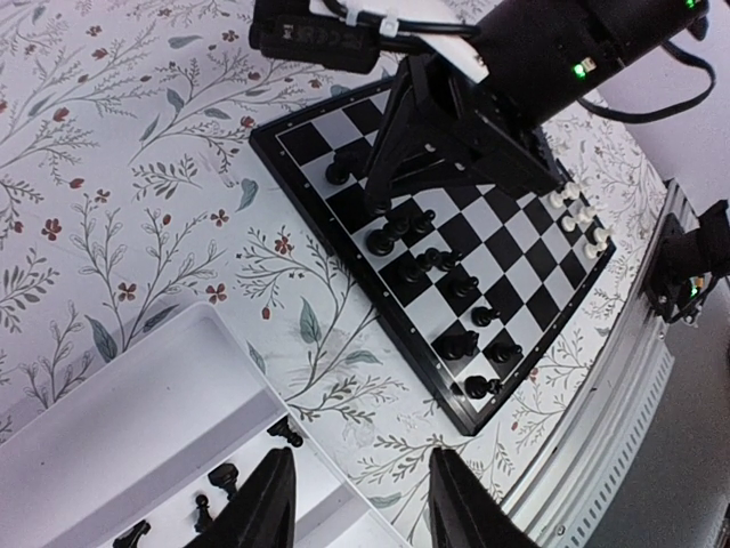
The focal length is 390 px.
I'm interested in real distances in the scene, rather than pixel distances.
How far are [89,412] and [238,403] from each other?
0.101 meters

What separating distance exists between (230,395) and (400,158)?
17.4 cm

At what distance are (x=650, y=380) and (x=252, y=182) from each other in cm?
47.6

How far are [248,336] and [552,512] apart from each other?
304 mm

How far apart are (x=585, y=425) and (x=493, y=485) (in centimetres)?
12.2

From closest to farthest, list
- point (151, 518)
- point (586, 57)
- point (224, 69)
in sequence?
point (586, 57) < point (151, 518) < point (224, 69)

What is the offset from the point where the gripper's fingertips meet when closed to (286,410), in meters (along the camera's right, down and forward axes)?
(-0.043, 0.028, 0.114)

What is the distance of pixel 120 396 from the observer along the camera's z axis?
20.3cm

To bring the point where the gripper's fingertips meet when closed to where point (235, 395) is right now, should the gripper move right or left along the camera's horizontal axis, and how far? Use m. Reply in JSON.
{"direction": "left", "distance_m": 0.080}

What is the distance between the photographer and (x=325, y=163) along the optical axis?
0.282 metres

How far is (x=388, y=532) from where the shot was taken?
0.756ft

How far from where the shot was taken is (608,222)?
1.349ft

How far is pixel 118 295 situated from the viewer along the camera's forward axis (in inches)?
8.75

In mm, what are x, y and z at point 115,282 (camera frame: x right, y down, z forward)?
(-164, 9, 224)

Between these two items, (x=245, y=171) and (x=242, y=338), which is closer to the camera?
(x=242, y=338)

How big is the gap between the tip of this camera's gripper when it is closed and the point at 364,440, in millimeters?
168

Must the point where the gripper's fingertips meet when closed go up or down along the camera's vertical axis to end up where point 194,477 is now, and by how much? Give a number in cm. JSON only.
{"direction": "down", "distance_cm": 7.0}

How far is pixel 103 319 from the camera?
0.704ft

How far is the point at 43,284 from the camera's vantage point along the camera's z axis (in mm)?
205

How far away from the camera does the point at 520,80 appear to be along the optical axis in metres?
0.137

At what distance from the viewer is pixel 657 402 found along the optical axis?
14.03 inches

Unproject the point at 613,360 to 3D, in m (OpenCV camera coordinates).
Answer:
(0.267, 0.098, 0.347)

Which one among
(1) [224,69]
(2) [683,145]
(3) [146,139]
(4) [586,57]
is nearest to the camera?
(4) [586,57]

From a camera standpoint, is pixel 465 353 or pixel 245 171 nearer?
pixel 465 353

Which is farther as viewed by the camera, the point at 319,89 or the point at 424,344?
the point at 319,89

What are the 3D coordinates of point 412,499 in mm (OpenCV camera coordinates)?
(36, 166, 245)

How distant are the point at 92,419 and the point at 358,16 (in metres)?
0.260
